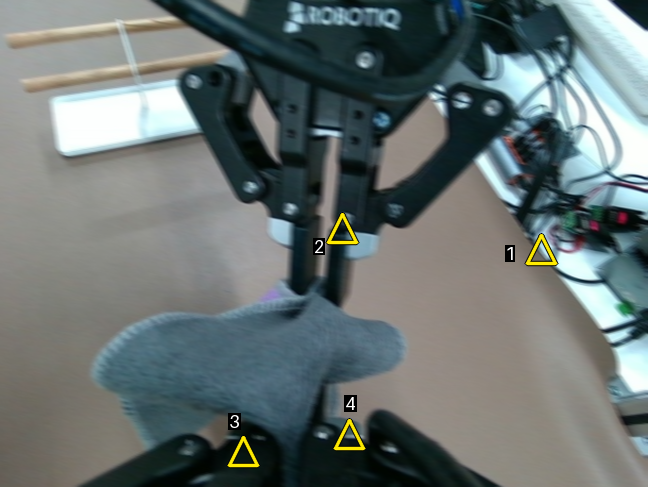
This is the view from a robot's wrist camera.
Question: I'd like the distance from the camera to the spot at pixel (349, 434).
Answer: about 5.4 inches

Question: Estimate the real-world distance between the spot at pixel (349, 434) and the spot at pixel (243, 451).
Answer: about 1.6 inches

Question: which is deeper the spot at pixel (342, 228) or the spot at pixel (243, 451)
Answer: the spot at pixel (342, 228)

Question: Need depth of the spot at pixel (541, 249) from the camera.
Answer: about 22.4 inches

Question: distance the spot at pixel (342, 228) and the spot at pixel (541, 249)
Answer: about 19.1 inches

